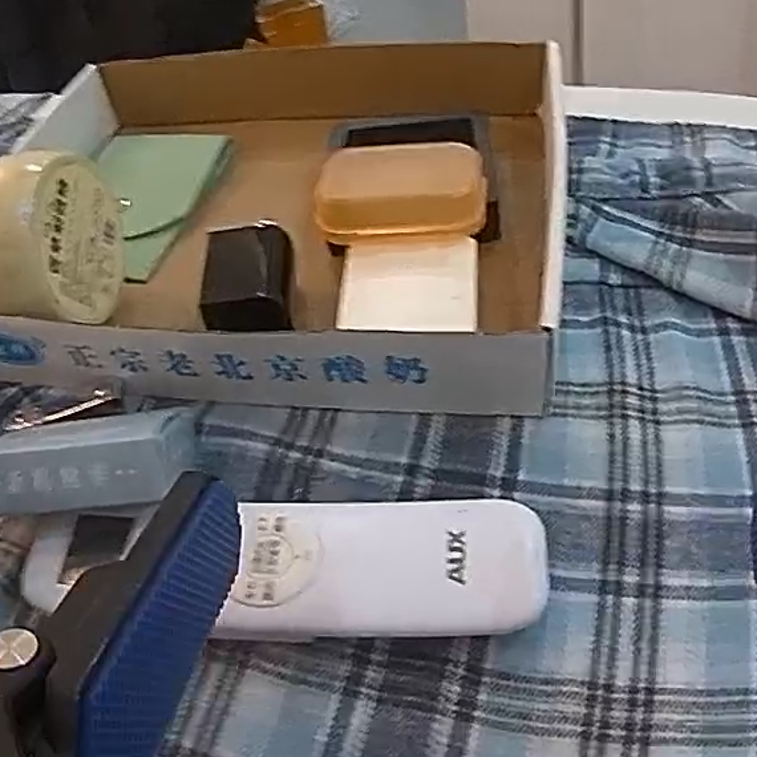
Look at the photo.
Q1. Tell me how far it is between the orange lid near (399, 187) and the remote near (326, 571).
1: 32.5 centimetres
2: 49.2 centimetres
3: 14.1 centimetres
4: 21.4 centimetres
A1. 3

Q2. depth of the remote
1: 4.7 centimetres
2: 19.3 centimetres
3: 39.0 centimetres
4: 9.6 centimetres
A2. 2

